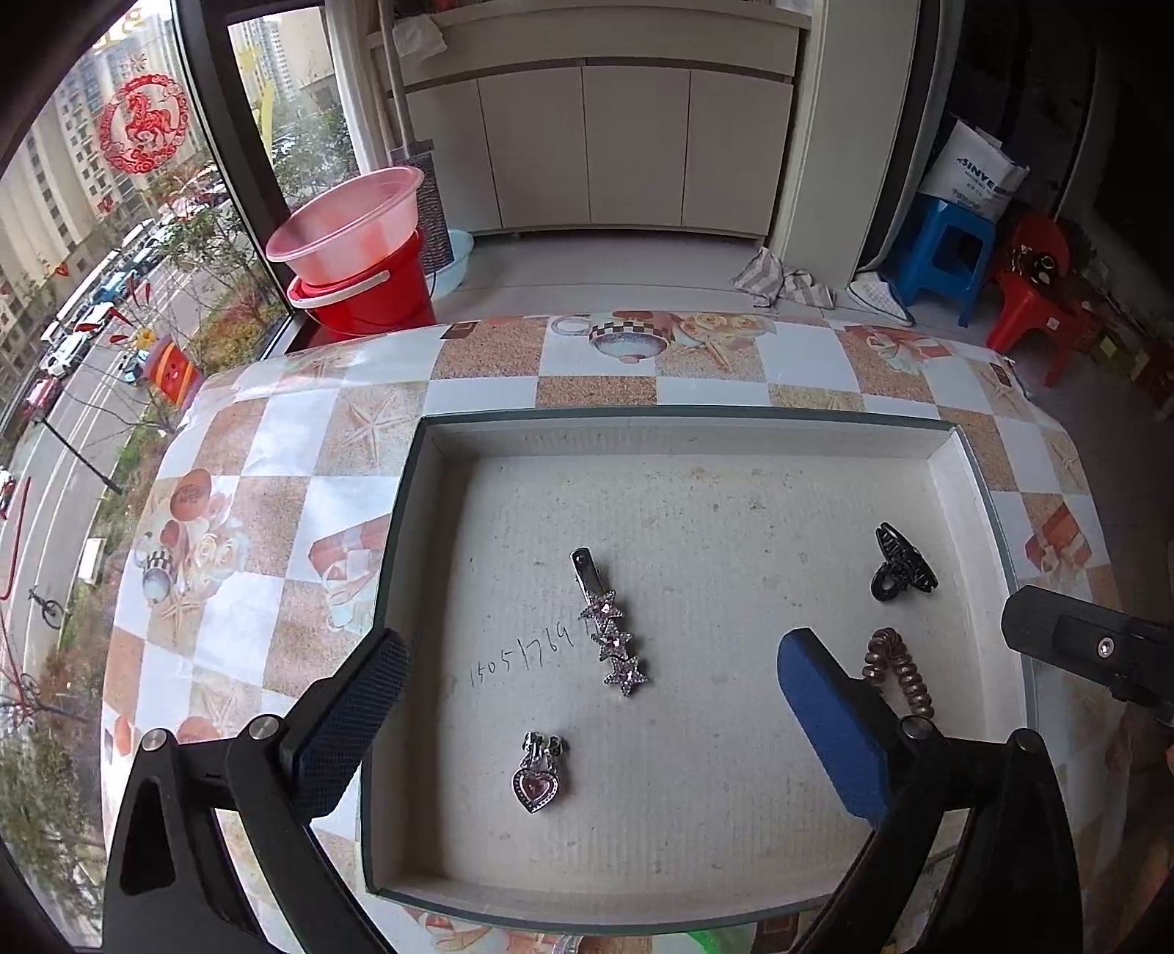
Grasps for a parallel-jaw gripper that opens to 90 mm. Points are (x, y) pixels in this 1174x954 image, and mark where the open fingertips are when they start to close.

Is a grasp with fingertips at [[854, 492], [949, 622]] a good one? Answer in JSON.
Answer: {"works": true}

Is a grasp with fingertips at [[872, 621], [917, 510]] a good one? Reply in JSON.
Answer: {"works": false, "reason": "slips"}

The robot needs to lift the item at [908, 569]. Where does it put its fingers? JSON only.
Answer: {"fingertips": [[866, 500], [927, 626]]}

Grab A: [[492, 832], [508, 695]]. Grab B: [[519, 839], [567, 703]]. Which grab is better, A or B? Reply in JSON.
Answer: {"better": "B", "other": "slips"}

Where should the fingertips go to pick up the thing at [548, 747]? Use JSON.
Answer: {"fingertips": [[529, 839], [545, 700]]}

